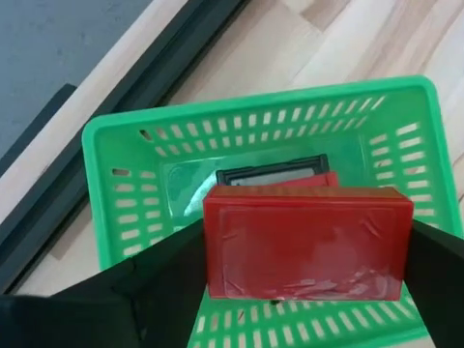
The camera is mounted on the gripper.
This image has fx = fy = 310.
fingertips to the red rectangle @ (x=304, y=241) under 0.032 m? yes
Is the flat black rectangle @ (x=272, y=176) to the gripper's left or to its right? left
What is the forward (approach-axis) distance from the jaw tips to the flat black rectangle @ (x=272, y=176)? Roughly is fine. ~7 cm
